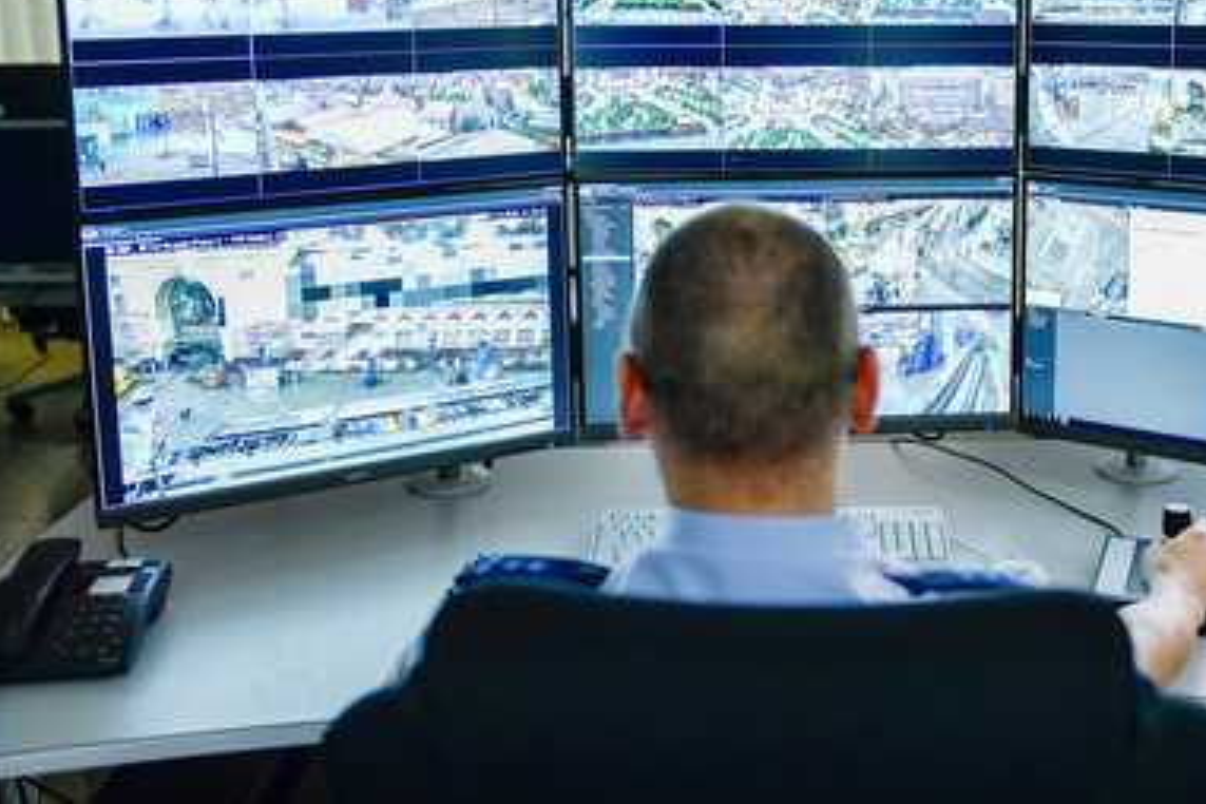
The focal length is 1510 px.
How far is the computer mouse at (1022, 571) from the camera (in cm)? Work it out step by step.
Endpoints: (993, 565), (1050, 579)
True span ≈ 6.8 cm
Span in pixels = √((1050 − 993)² + (579 − 565)²) = 59 px
Depth = focal length × true span ÷ span in pixels = 1510 × 6.8 ÷ 59 = 174.0 cm
